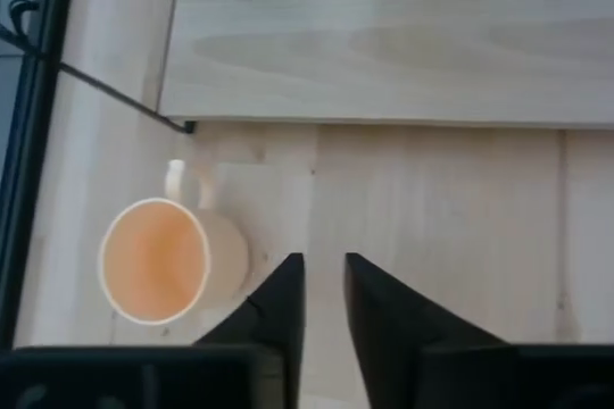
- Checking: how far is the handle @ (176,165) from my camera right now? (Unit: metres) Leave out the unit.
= 0.273
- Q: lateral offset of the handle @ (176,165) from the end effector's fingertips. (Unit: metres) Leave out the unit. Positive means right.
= -0.096
